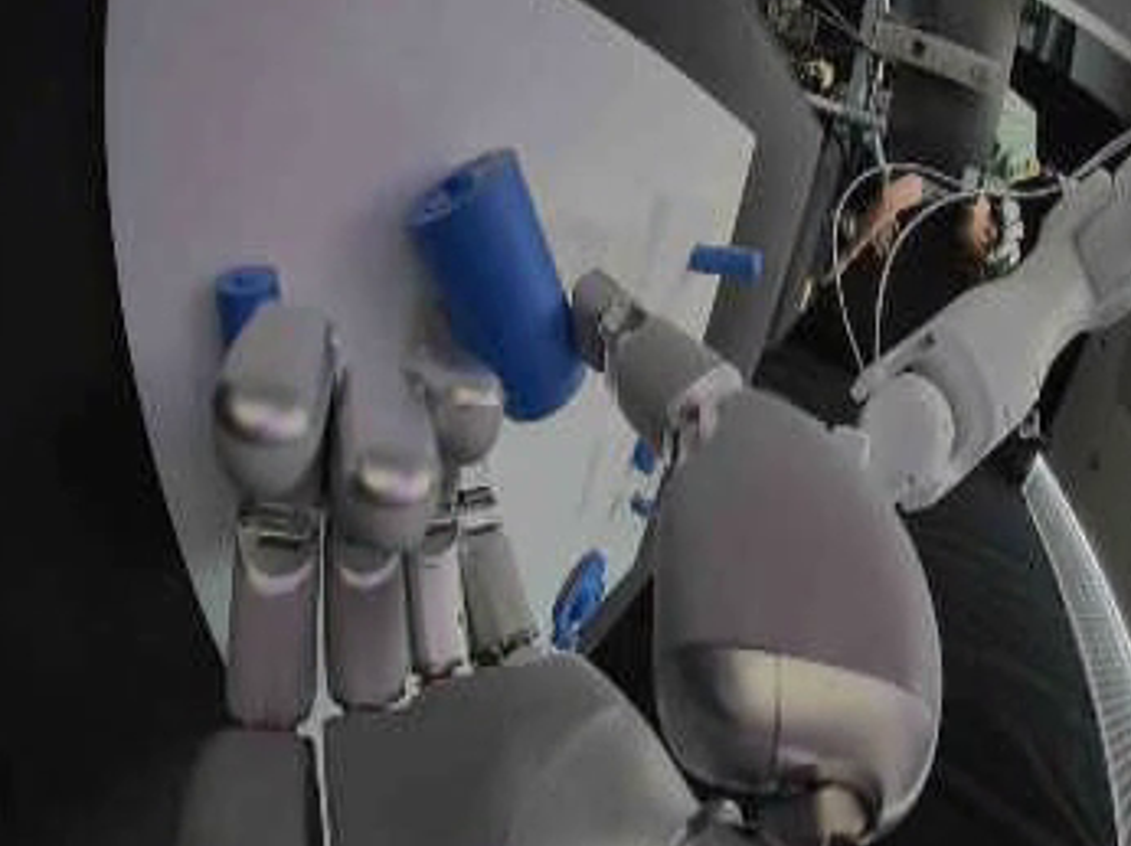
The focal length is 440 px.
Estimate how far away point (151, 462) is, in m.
0.086
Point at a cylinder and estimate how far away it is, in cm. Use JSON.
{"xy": [475, 233], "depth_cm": 10.9}
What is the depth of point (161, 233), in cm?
7.0
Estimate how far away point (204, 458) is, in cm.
9.5
